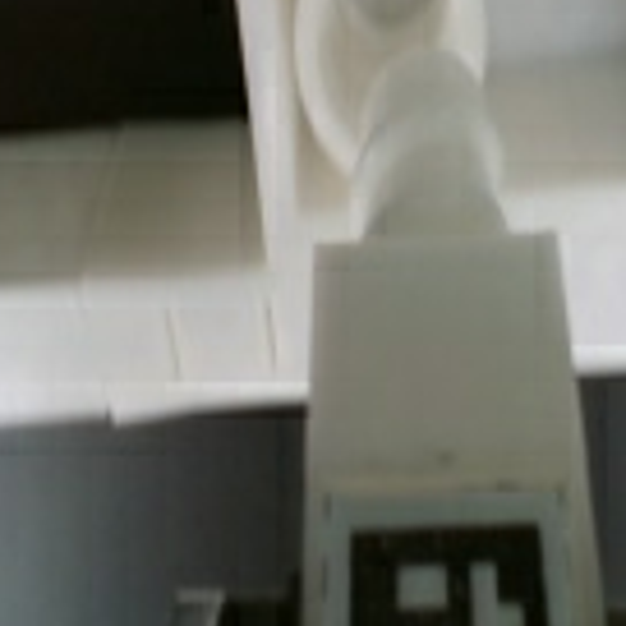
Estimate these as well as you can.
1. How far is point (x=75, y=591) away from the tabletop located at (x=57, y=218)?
The distance is about 10.0 cm.
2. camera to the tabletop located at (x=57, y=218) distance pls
Approximately 16.1 cm.
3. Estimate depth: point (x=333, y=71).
Roughly 13.5 cm.
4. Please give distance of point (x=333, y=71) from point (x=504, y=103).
It's about 3.8 cm.
